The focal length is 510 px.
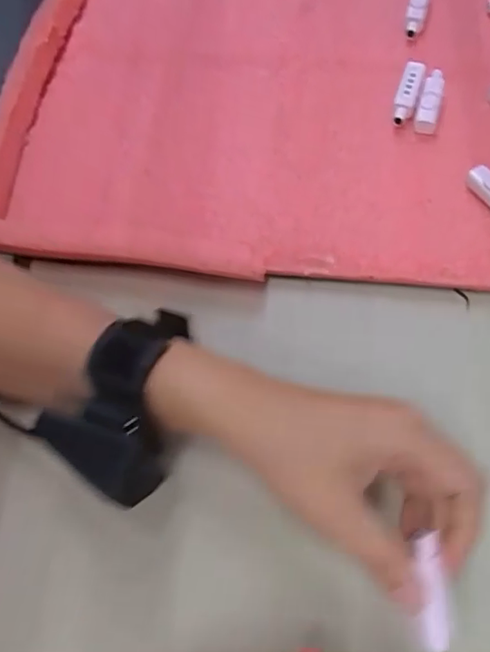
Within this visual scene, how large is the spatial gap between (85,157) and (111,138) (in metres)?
0.025

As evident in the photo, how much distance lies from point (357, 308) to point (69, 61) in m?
0.317

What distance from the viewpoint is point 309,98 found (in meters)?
0.406

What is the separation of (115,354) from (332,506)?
0.131 m

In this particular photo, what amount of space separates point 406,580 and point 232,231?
0.242 meters

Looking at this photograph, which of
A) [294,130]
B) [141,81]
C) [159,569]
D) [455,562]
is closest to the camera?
[455,562]

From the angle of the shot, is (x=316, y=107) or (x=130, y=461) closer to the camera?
(x=130, y=461)

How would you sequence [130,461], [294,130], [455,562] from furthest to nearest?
[294,130] > [130,461] > [455,562]

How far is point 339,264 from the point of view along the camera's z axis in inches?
13.16

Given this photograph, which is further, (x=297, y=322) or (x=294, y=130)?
(x=294, y=130)

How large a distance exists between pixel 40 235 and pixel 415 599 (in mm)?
315

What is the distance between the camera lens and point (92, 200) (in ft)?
1.262

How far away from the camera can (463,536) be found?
0.705ft

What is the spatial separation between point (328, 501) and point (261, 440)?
0.137ft

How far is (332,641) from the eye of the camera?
250mm

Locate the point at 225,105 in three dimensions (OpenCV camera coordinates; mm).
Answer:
(-10, -167, 419)

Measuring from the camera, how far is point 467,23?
0.407m

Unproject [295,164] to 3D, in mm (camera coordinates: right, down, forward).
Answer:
(40, -115, 381)

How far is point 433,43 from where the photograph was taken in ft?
1.309

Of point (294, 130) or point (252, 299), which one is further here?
point (294, 130)

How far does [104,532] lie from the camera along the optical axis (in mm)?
303

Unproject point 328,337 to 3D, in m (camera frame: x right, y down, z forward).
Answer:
(0.060, 0.009, 0.349)

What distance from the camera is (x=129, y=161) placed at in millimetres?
402
